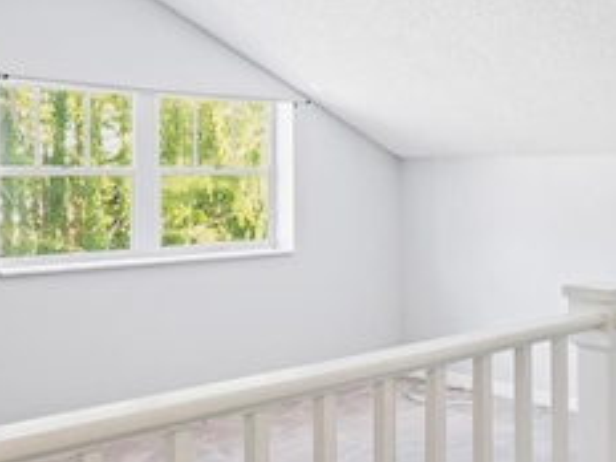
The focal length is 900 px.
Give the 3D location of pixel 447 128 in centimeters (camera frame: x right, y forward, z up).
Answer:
(74, 465, 54)

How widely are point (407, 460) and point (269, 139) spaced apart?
2.07 meters

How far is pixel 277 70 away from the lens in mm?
4746

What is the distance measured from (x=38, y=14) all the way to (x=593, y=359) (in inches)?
117

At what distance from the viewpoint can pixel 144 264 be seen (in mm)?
4485

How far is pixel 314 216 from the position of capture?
509 centimetres

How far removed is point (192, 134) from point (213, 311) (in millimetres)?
930

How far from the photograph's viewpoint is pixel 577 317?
2.15 meters

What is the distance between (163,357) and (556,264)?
203 cm

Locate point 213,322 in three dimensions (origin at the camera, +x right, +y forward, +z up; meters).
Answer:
(-0.46, 4.73, -0.46)

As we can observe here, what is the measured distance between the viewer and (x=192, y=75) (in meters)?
4.57

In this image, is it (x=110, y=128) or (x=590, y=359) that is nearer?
(x=590, y=359)

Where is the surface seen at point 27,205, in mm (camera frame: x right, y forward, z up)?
(-1248, 4291, 125)

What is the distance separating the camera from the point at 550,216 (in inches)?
180

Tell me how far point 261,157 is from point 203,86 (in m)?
0.63

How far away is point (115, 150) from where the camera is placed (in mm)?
4536

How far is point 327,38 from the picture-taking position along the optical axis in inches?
163

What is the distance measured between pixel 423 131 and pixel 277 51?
91 cm

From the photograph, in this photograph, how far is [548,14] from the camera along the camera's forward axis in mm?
3250

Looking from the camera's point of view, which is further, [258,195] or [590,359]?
[258,195]
